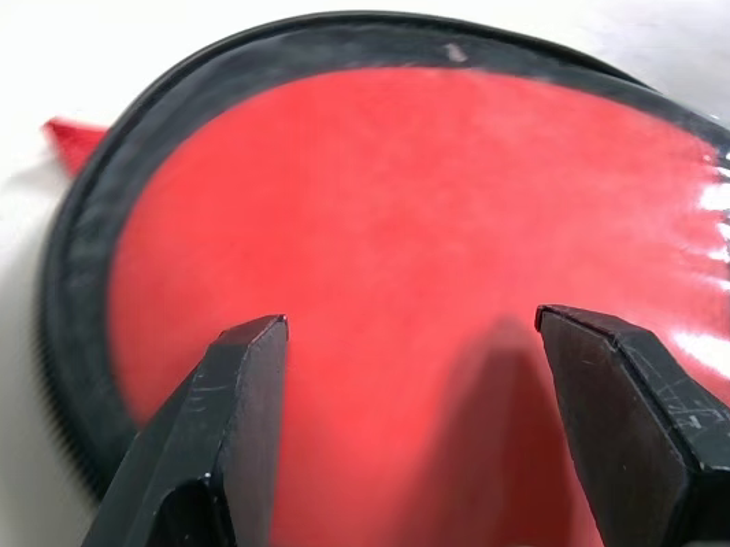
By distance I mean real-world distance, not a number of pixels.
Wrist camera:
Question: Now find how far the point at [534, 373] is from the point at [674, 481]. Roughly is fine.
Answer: 5 centimetres

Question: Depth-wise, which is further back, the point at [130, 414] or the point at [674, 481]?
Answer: The point at [130, 414]

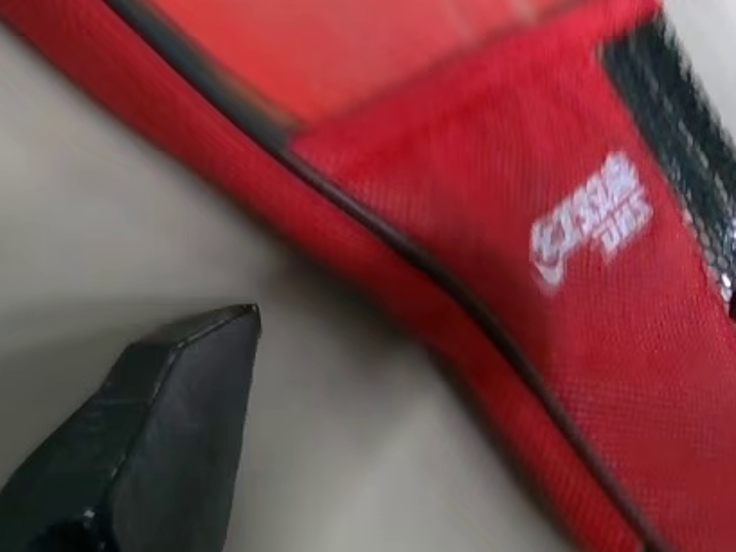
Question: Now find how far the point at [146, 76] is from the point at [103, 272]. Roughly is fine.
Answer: 3 centimetres

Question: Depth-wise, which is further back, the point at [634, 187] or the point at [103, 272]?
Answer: The point at [634, 187]

